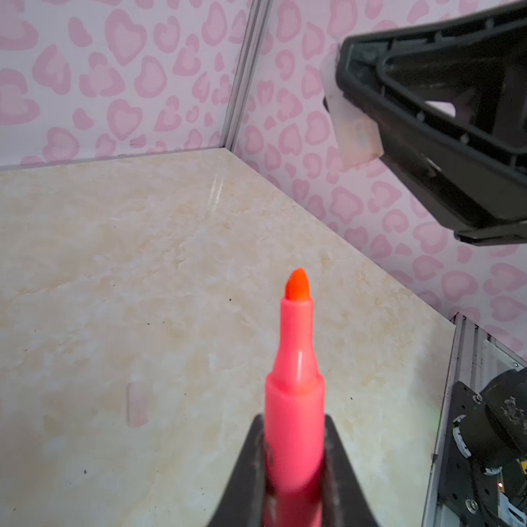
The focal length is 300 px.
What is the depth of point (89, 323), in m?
0.335
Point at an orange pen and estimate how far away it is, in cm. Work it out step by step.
Pixel: (294, 412)
Edges: (266, 397), (324, 398)
Apparent span = sqrt((324 - 266)**2 + (398 - 397)**2) = 58 px
Real span ~ 1.4 cm
Distance from the camera = focal length * real span / apparent span = 300 * 1.4 / 58 = 7.2 cm
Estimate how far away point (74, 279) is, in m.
0.364
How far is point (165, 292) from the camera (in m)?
0.404
